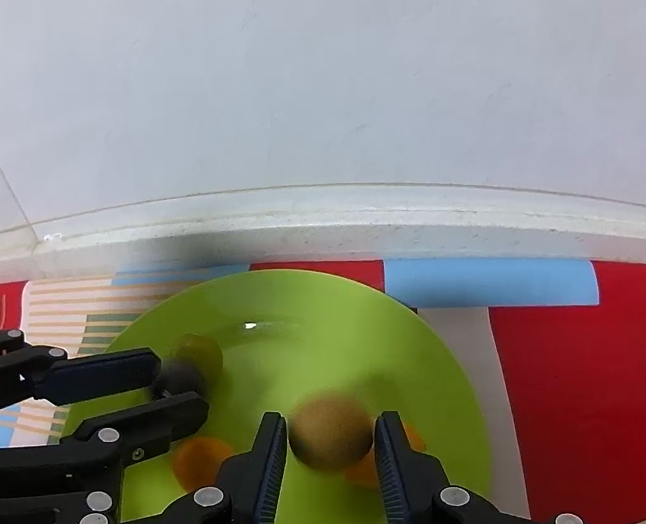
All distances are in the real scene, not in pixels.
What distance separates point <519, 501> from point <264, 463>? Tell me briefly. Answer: approx 14.1cm
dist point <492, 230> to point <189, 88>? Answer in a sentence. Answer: The distance is about 20.1cm.
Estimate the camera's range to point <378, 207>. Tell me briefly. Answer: 24.0cm, roughly.
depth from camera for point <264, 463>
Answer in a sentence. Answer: The camera is 8.7cm from point <264, 463>.
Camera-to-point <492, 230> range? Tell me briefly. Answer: About 23.4cm.
